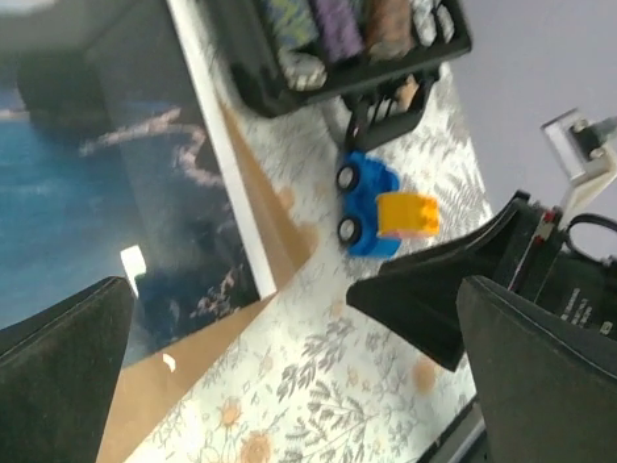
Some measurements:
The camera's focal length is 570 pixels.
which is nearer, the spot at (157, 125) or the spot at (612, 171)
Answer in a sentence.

From the camera's viewpoint, the closer of the spot at (157, 125) and the spot at (612, 171) is the spot at (612, 171).

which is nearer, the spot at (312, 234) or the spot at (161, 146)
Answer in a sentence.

From the camera's viewpoint, the closer of the spot at (312, 234) and the spot at (161, 146) is the spot at (161, 146).

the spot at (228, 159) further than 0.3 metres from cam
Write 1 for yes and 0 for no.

1

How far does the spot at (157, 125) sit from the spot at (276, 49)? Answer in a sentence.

Measured point to point, the spot at (276, 49) and the spot at (157, 125) are 0.112 metres apart.

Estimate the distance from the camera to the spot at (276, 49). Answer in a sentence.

The spot at (276, 49) appears at a camera distance of 0.435 metres.

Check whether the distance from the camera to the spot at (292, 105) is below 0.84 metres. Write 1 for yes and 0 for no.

1

